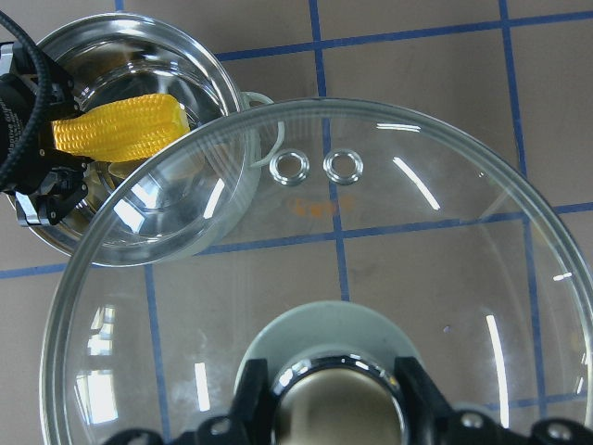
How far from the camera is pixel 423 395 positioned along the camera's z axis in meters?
0.13

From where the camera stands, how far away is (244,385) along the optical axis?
132mm

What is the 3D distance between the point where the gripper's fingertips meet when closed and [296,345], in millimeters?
24

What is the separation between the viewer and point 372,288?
510 mm

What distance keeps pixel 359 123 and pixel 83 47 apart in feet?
1.14

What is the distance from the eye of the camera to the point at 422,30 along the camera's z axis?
530mm

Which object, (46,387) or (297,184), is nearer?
(46,387)

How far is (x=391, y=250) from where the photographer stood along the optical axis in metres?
0.51

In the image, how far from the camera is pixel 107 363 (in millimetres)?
205

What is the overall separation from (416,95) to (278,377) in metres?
0.47

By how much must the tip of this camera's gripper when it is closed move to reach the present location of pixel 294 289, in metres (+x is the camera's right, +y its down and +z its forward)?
(-0.020, 0.022, 0.342)

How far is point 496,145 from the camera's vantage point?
53.4 cm

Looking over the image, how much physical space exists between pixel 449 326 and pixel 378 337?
395 millimetres

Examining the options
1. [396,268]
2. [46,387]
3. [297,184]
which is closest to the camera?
[46,387]

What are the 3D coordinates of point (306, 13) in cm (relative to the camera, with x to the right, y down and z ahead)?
(0.5, -25.6, 53.1)

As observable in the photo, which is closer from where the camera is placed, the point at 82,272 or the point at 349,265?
the point at 82,272

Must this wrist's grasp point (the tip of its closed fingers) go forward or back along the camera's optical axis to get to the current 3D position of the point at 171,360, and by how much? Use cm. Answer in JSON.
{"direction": "forward", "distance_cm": 7.3}

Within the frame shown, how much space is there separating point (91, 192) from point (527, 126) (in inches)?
20.35

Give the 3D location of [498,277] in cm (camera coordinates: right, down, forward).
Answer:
(21.4, 6.3, 46.8)

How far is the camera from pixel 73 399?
19.1cm

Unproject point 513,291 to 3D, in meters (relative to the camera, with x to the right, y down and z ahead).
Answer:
(0.227, 0.077, 0.458)

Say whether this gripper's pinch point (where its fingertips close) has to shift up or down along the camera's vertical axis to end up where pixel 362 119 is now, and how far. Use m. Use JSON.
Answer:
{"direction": "up", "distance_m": 0.109}

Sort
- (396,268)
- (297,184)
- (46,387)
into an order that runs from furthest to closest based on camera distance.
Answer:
(396,268), (297,184), (46,387)

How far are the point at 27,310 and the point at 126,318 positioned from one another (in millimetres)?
418

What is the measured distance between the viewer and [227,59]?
1.749ft

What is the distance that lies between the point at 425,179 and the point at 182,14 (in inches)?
17.40

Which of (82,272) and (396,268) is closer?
(82,272)
